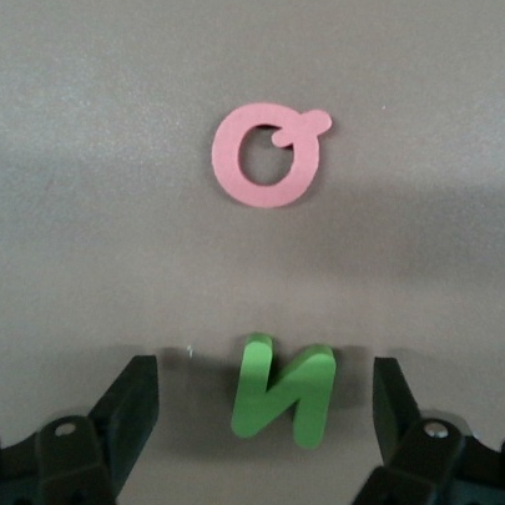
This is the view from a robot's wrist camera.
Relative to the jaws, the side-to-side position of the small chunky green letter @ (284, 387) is 0.7 cm to the right.
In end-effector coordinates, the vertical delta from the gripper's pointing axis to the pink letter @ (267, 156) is 8.0 cm up.
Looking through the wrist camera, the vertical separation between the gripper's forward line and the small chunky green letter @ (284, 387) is 0.7 cm up.
